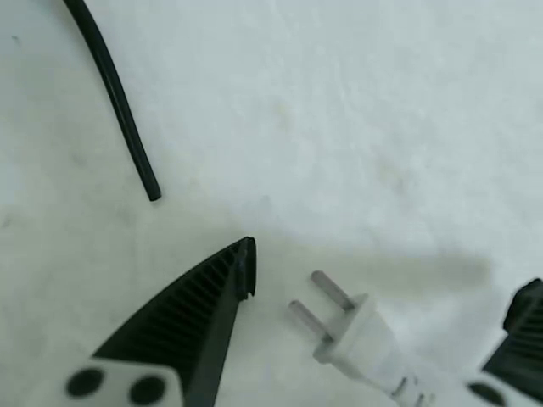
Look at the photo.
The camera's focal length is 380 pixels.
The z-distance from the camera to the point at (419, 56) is 11 cm.
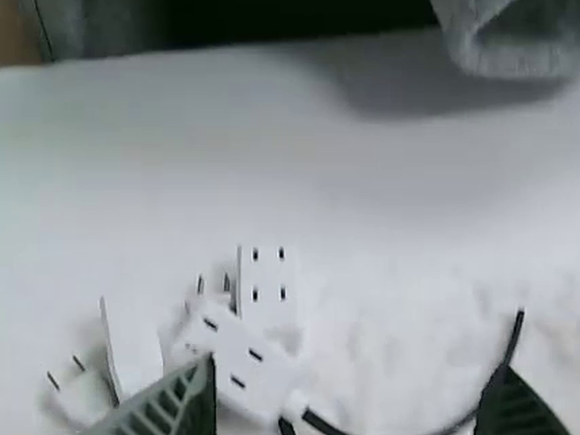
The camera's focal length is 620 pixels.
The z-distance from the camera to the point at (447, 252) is 28 cm.
